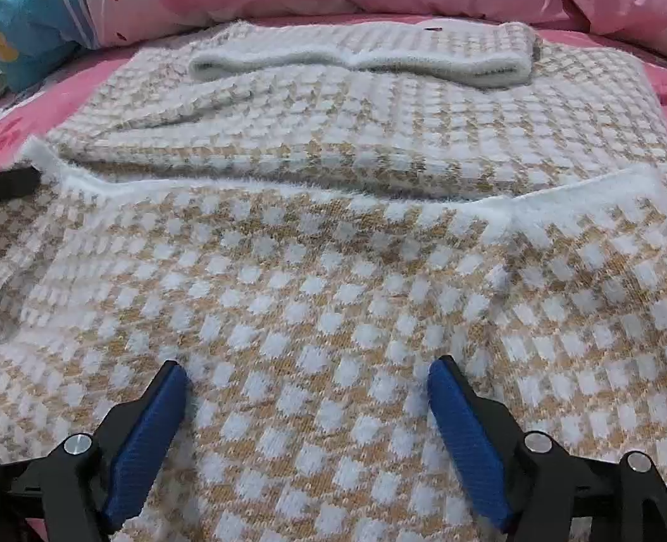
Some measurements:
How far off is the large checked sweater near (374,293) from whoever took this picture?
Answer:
13.1 cm
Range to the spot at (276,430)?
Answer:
10.7 cm
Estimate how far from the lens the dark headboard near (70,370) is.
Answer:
I can't answer that: there isn't a dark headboard in the photo.
